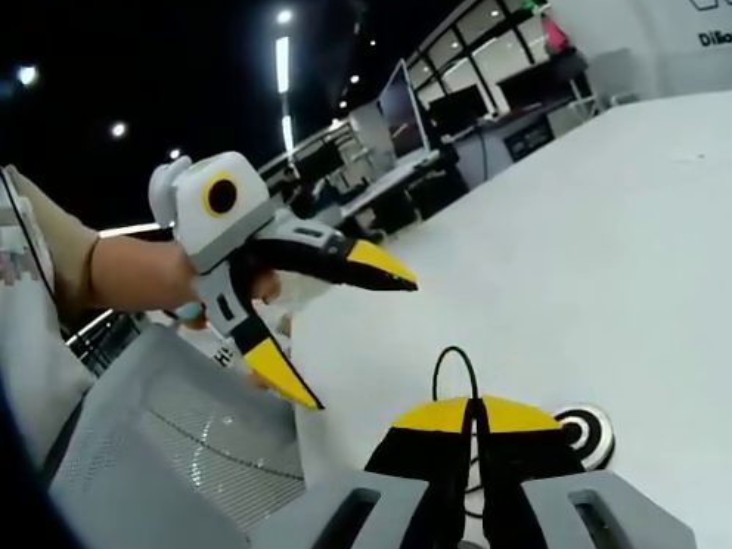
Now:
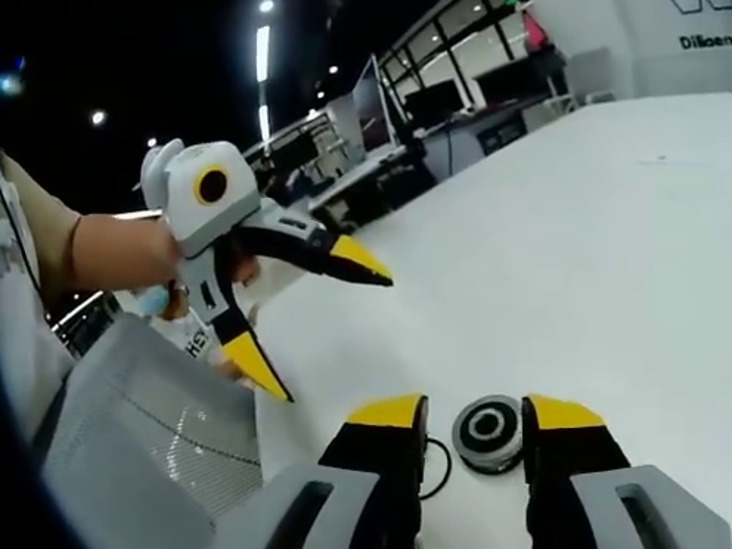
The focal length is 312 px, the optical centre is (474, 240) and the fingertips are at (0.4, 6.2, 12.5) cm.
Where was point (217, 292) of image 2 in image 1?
[235, 304]
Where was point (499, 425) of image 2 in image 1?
[584, 432]
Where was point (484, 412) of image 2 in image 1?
[566, 421]
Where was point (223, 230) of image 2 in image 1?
[237, 244]
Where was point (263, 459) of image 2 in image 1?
[305, 468]
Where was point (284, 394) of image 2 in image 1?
[313, 402]
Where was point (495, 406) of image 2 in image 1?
[575, 414]
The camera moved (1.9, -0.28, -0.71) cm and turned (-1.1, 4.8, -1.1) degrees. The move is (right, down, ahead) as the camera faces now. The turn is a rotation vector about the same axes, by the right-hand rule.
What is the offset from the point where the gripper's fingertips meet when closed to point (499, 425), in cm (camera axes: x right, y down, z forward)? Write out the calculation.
In image 1: (584, 432)
Lens distortion: too large to triangulate
Estimated depth ≈ 13.5 cm
Right of the camera ≈ 1.2 cm
Down from the camera ≈ 9.2 cm
From the fingertips = (right, down, depth) - fingertips = (1.2, 9.2, 13.5) - (0.4, 6.2, 12.5) = (0.8, 3.0, 1.0) cm
Between the fingers? no
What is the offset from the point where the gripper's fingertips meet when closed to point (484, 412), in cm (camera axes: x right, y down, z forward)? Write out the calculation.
In image 1: (566, 421)
Lens distortion: too large to triangulate
Estimated depth ≈ 14.6 cm
Right of the camera ≈ 0.5 cm
Down from the camera ≈ 9.0 cm
From the fingertips = (right, down, depth) - fingertips = (0.5, 9.0, 14.6) - (0.4, 6.2, 12.5) = (0.1, 2.8, 2.1) cm
Between the fingers? no
